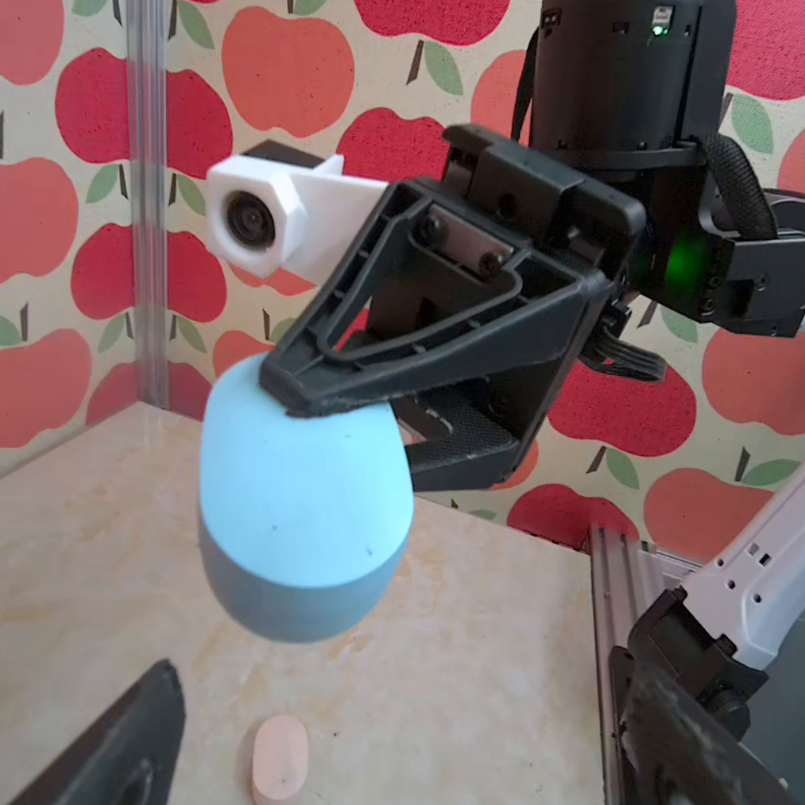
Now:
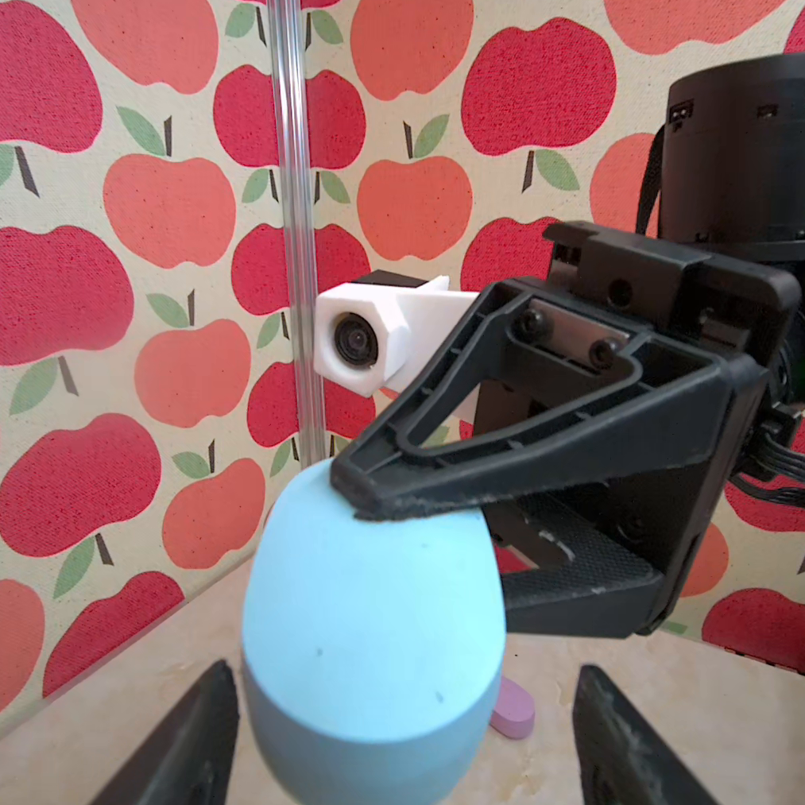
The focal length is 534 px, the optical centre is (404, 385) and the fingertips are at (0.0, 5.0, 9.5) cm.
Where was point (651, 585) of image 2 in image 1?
[510, 449]
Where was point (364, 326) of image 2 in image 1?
[259, 206]
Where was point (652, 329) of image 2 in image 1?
[531, 244]
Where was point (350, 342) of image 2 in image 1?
[244, 221]
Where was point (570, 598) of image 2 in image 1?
[450, 464]
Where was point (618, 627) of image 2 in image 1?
[485, 482]
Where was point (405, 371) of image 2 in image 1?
[300, 256]
